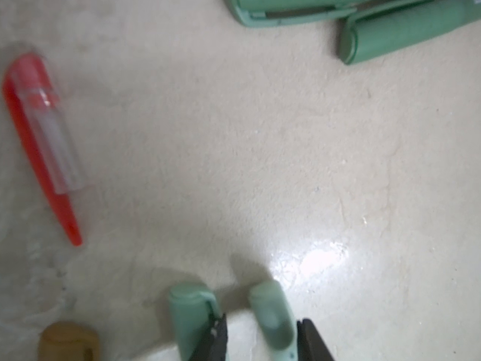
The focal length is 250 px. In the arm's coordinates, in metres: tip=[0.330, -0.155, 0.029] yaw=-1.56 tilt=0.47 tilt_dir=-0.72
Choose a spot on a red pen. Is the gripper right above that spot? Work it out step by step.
Red pen: at (31, 96)
Going straight down, the gripper lands at: (253, 322)
Gap right in the picture ≈ -0.066 m
Gap up in the picture ≈ 0.078 m
Picture right, in the arm's axes = (cos(yaw), sin(yaw)) = (cos(-1.56), sin(-1.56)) = (0.011, -1.000)
Picture up, in the arm's axes = (-sin(yaw), cos(yaw)) = (1.000, 0.011)
Move = gap right · picture right + gap up · picture up = -0.066 · (0.011, -1.000) + 0.078 · (1.000, 0.011) = (0.077, 0.067) m
Goal = tip + move = (0.330, -0.155) + (0.077, 0.067) = (0.407, -0.088) m
Length of the move = √(0.077² + 0.067²) = 0.102 m
Lined up (within 0.02 m)? 0.102 ≥ 0.02, so no
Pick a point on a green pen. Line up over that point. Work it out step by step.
Green pen: at (404, 22)
Going straight down, the gripper lands at: (253, 322)
Gap right in the picture ≈ 0.058 m
Gap up in the picture ≈ 0.111 m
Picture right, in the arm's axes = (cos(yaw), sin(yaw)) = (cos(-1.56), sin(-1.56)) = (0.011, -1.000)
Picture up, in the arm's axes = (-sin(yaw), cos(yaw)) = (1.000, 0.011)
Move = gap right · picture right + gap up · picture up = 0.058 · (0.011, -1.000) + 0.111 · (1.000, 0.011) = (0.112, -0.057) m
Goal = tip + move = (0.330, -0.155) + (0.112, -0.057) = (0.442, -0.212) m
Length of the move = √(0.112² + (-0.057)²) = 0.126 m
Lined up to begin with (within 0.02 m)? 0.126 ≥ 0.02, so no
